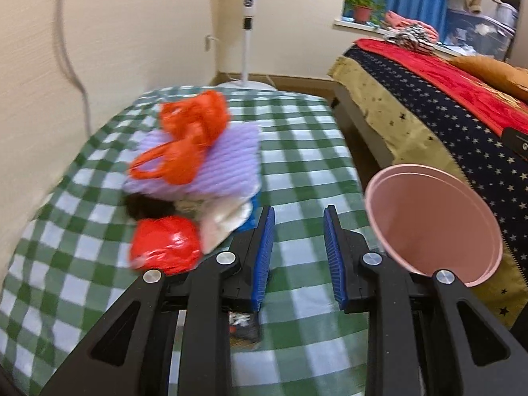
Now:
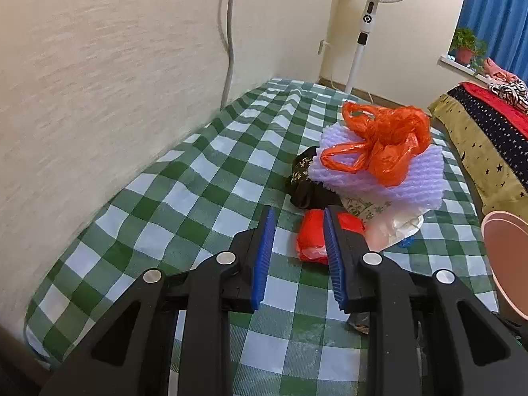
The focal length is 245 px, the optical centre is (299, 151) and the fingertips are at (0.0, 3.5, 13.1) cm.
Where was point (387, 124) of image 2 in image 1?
[179, 119]
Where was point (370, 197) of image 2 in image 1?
[189, 196]
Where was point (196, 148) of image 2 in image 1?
[60, 188]
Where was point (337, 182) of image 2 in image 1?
[149, 189]
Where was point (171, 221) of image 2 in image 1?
[47, 255]
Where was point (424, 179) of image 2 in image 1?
[227, 166]
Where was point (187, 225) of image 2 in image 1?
[57, 256]
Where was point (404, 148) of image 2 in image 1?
[185, 141]
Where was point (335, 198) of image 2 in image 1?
[165, 203]
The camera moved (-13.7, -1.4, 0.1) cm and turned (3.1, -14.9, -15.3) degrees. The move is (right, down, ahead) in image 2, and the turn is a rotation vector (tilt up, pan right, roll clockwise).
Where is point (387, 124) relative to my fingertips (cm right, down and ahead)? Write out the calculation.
Match in image 1: (179, 119)
Lens distortion: too large to triangulate
Depth ≈ 23.8 cm
Right of the camera ≈ 8.9 cm
Down from the camera ≈ -2.7 cm
Offset = (right, down, depth) - fingertips = (8.9, -2.7, 23.8) - (0.0, 3.5, 13.1) = (8.9, -6.2, 10.7) cm
If I closed now, would that point be between the fingertips? no
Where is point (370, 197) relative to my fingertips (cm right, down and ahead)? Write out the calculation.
Match in image 1: (189, 196)
Lens distortion: too large to triangulate
Depth ≈ 25.2 cm
Right of the camera ≈ 7.6 cm
Down from the camera ≈ 4.9 cm
Offset = (right, down, depth) - fingertips = (7.6, 4.9, 25.2) - (0.0, 3.5, 13.1) = (7.6, 1.4, 12.1) cm
If I closed now, would that point be between the fingertips? no
